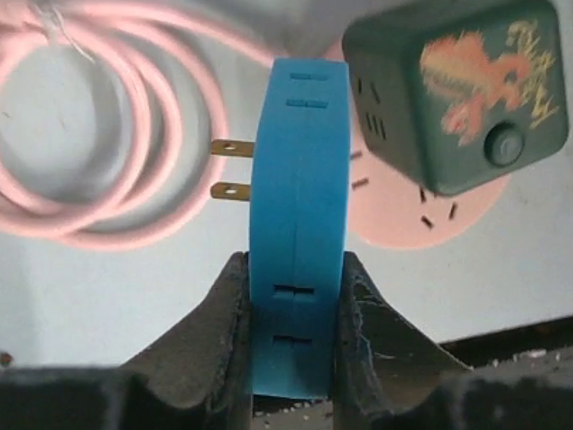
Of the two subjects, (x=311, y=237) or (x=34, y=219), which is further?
(x=34, y=219)

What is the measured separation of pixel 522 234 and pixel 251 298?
26.0 cm

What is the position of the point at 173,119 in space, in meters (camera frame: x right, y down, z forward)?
(-0.045, -0.038, 0.245)

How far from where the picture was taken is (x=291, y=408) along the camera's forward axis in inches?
12.82

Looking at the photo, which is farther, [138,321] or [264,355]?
[138,321]

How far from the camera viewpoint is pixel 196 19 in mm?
225

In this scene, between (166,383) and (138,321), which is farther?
(138,321)

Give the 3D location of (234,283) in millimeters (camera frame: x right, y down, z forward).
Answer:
(-10, 13, 118)

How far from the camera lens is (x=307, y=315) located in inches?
4.45

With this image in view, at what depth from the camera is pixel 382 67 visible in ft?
0.644

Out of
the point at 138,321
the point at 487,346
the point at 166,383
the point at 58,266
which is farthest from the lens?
the point at 487,346

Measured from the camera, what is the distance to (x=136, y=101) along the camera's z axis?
22.9 centimetres

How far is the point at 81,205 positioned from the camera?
247mm

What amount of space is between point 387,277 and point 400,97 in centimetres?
14.4

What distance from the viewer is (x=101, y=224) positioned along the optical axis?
0.852ft

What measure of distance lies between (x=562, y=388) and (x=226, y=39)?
0.214 metres

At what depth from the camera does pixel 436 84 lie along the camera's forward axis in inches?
7.19

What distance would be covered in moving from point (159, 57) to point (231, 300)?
15.9 centimetres

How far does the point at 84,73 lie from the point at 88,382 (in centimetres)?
21.9

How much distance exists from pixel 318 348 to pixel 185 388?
0.049m

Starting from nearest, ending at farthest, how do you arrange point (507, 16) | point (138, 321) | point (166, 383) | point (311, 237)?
point (166, 383) < point (311, 237) < point (507, 16) < point (138, 321)

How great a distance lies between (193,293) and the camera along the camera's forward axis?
0.932ft

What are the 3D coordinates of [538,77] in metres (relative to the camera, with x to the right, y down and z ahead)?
(0.081, -0.044, 0.192)
